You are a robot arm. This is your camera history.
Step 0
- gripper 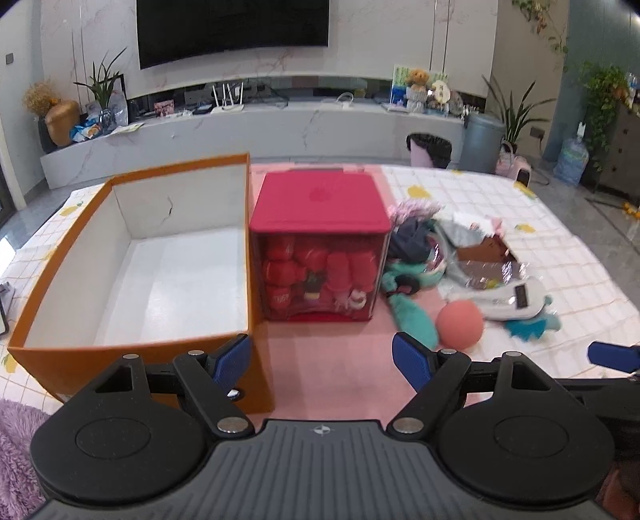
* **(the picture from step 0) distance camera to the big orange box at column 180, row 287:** 13 inches
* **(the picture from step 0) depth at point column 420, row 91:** 60 inches
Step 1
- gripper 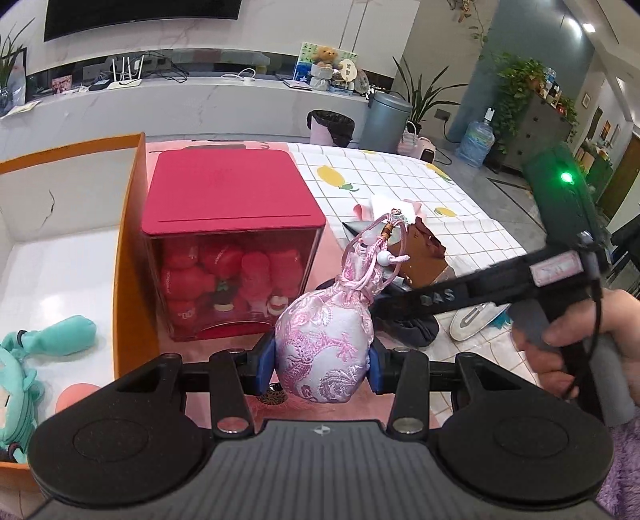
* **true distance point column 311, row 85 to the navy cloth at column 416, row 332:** 69 inches
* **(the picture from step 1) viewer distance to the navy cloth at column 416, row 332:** 10 inches
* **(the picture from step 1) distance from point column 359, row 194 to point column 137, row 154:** 14 inches
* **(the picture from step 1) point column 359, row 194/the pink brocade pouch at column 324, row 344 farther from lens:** Point column 359, row 194
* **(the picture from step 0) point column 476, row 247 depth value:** 15 inches
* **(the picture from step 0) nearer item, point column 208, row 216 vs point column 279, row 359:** Point column 279, row 359
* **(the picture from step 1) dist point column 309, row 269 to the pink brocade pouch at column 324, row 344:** 4 inches
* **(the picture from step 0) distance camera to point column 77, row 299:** 10 inches
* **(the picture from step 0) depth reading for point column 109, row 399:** 2 inches
